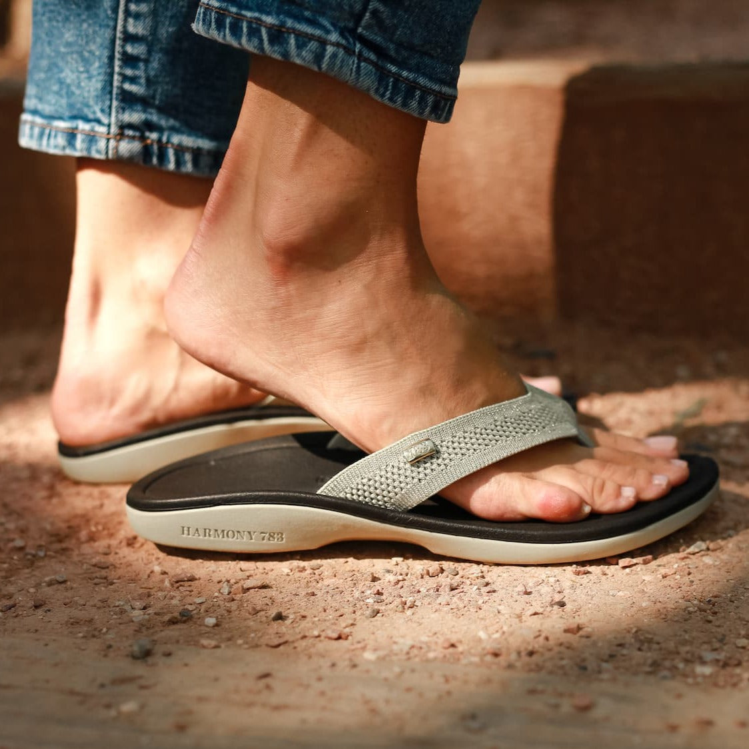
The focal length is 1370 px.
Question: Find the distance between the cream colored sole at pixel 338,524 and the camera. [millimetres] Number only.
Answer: 612

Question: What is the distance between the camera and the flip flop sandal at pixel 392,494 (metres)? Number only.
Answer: 0.603

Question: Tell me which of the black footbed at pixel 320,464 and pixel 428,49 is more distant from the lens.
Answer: black footbed at pixel 320,464

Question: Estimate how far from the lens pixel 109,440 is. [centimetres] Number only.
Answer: 70.9

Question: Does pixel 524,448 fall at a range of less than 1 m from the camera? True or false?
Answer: True.

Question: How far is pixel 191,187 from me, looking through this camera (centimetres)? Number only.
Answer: 71.4

